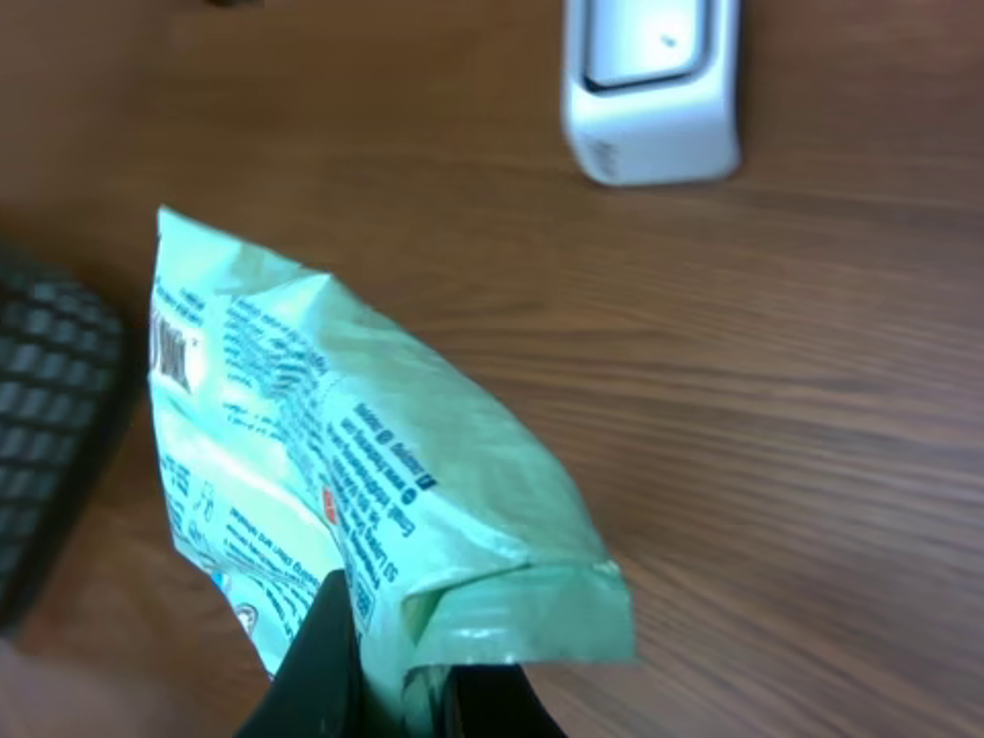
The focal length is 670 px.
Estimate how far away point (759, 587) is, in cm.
31.6
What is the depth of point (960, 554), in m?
0.280
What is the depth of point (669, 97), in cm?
35.0
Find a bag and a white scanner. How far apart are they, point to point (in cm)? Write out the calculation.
Bag: pixel (349, 462), depth ≈ 8.8 cm
White scanner: pixel (648, 115), depth ≈ 36.2 cm
Difference in the image plane ≈ 20.0 cm
Depth difference = 36.2 - 8.8 = 27.4 cm
Distance = √(difference in the image plane² + depth difference²) = √(20.0² + 27.4²) = 33.9 cm
